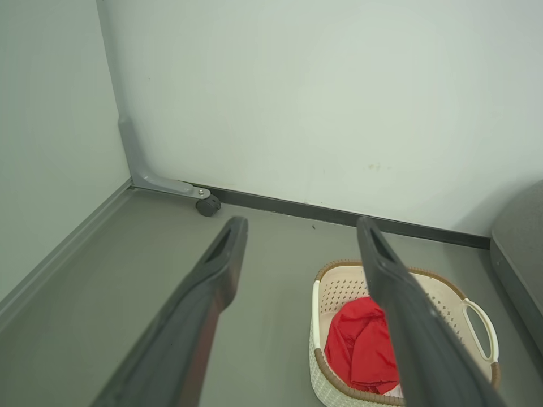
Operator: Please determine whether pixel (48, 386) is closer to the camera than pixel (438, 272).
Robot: Yes.
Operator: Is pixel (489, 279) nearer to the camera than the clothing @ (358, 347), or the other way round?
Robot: clothing @ (358, 347)
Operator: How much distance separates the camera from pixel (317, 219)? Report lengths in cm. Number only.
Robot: 79.6
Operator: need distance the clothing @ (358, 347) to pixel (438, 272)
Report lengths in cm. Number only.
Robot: 36.0
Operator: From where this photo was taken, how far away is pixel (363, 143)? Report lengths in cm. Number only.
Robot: 65.1
